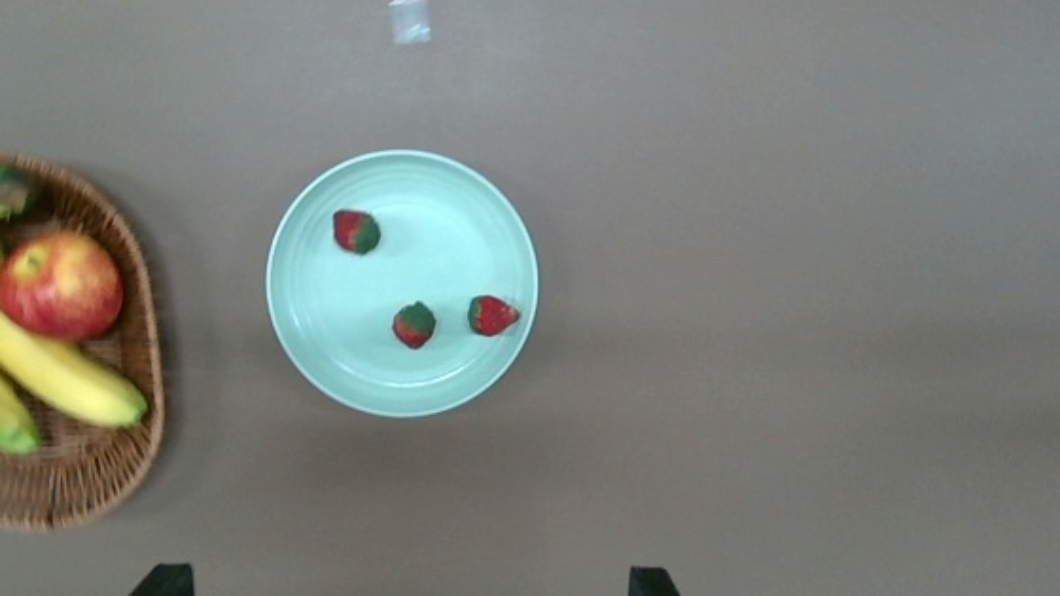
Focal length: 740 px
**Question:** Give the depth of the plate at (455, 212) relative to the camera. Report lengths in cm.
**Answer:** 55.0 centimeters

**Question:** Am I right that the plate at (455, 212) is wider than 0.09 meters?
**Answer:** yes

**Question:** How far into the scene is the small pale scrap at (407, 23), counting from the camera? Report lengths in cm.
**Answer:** 52.8 centimeters

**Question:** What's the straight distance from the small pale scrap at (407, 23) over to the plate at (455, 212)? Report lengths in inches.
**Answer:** 5.5 inches

